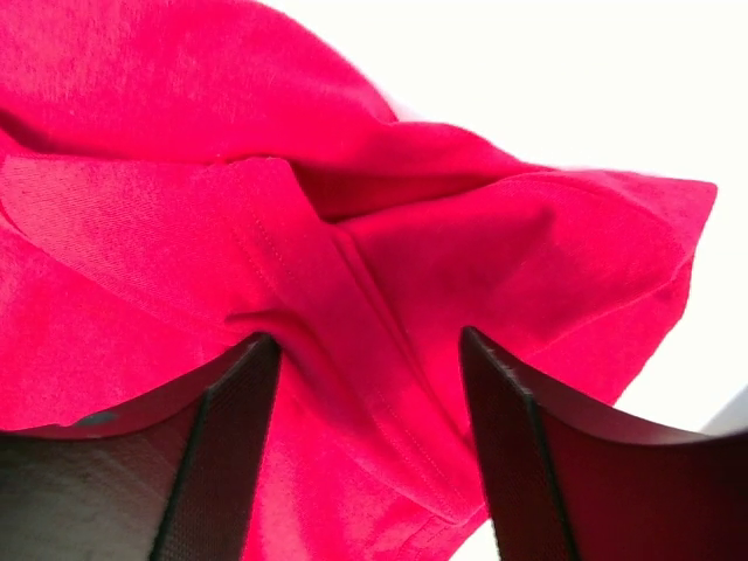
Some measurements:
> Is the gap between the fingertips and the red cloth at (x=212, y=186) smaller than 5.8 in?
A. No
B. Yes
B
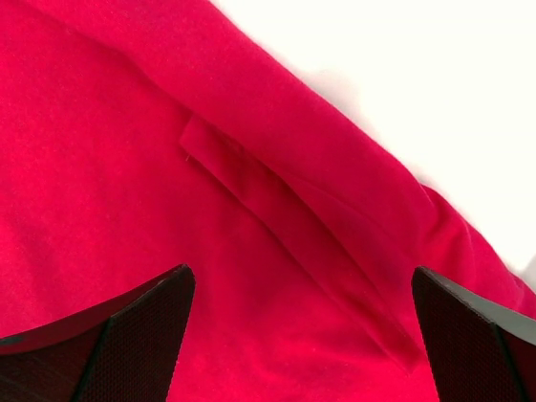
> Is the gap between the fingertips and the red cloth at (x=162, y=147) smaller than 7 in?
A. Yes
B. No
A
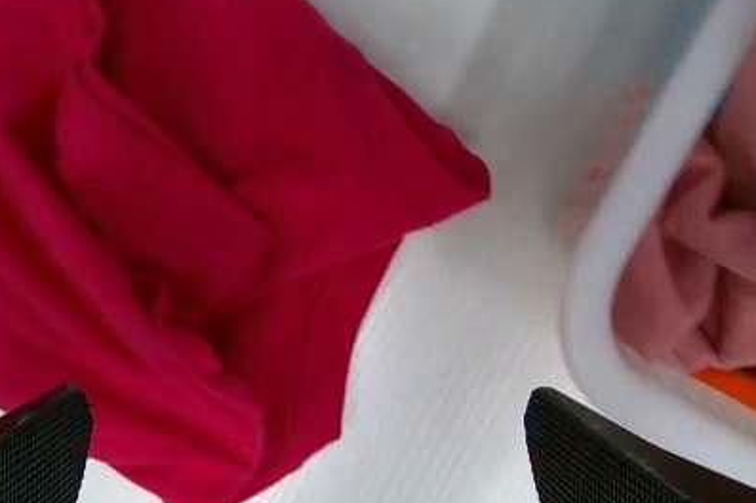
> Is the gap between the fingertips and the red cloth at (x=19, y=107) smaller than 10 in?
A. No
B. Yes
B
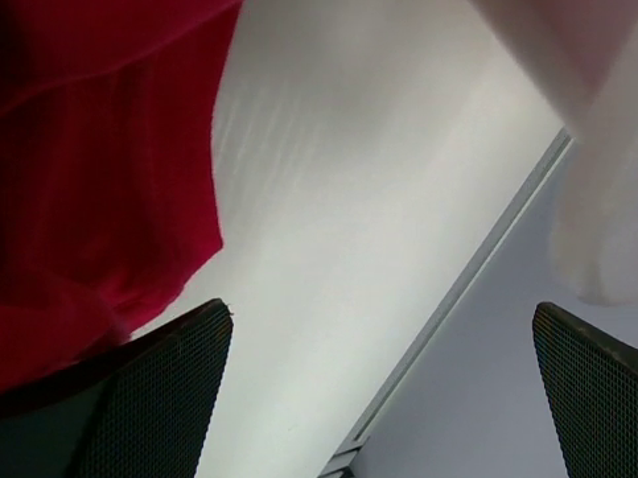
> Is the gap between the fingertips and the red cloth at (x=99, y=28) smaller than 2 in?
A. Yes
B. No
B
